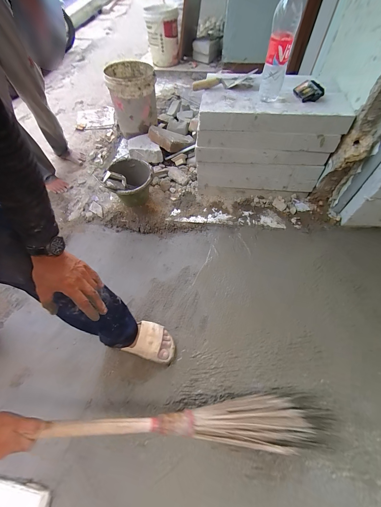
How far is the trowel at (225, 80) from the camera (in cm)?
98.0
